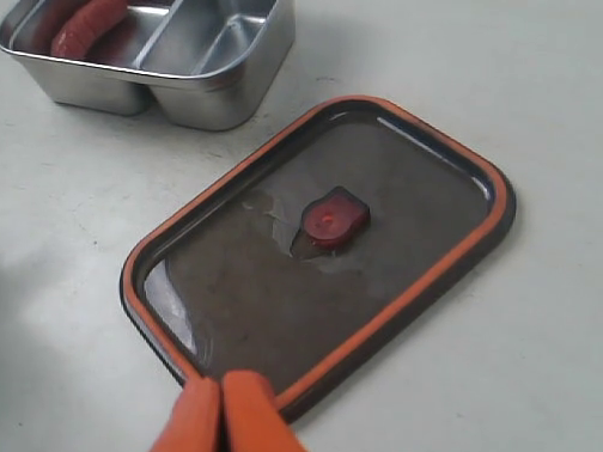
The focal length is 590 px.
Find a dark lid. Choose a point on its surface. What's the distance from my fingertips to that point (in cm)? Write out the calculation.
Where the fingertips would meet: at (227, 428), depth ≈ 12.0 cm
Dark lid: at (294, 268), depth ≈ 35.5 cm
Ahead = object depth − fingertip depth = 35.5 − 12.0 = 23.5 cm
Right of the fingertips ≈ 4.4 cm
Down from the fingertips ≈ -3.0 cm
Total distance = √(ahead² + right² + down²) = √(23.5² + 4.4² + (-3.0)²) = 24.1 cm
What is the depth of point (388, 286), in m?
0.33
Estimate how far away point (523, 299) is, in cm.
31.3
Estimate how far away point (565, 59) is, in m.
0.39
